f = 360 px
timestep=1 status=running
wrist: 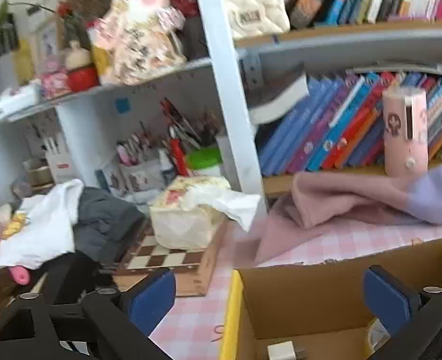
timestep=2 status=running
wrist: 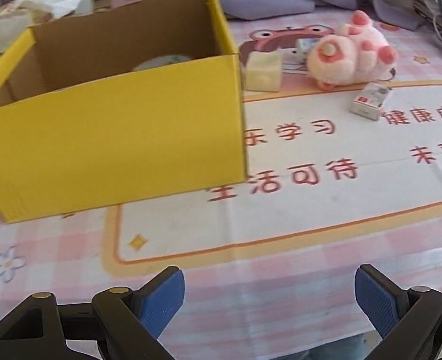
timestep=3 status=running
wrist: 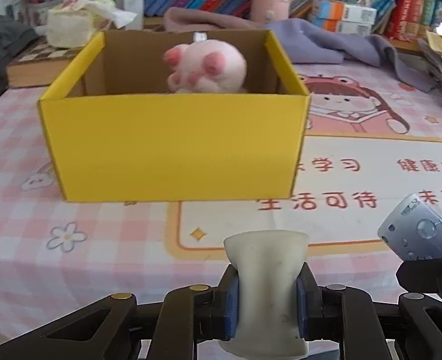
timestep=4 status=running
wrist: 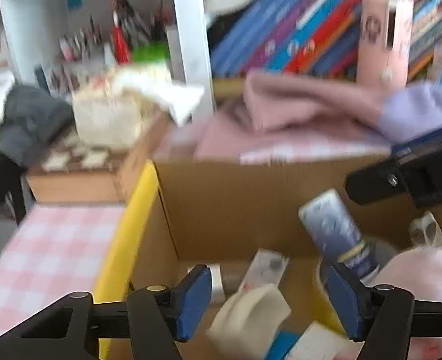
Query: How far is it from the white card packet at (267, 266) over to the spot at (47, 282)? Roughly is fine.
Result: roughly 231 millimeters
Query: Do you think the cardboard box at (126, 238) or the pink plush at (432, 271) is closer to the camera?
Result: The pink plush is nearer the lens.
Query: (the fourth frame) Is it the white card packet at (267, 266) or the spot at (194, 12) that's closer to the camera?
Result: Looks like the white card packet at (267, 266).
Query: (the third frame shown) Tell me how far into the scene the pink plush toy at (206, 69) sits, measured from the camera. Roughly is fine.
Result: I'd say 328 millimeters.
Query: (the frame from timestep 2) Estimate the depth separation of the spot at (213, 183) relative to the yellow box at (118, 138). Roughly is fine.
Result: About 47 millimeters.
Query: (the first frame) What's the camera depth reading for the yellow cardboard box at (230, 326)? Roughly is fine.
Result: Approximately 295 millimeters.
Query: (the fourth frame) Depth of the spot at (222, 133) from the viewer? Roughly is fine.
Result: The depth is 463 millimeters.
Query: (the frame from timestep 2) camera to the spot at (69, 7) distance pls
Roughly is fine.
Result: Estimated at 512 millimeters.
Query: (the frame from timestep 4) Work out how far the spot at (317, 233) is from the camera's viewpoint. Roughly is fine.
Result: Roughly 252 millimeters.
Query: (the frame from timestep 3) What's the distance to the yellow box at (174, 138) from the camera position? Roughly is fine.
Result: 304 millimeters or so.
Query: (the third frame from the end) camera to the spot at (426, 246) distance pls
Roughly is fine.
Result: I'd say 232 millimeters.
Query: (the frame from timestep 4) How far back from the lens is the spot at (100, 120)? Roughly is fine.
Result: It's roughly 416 millimeters from the lens.
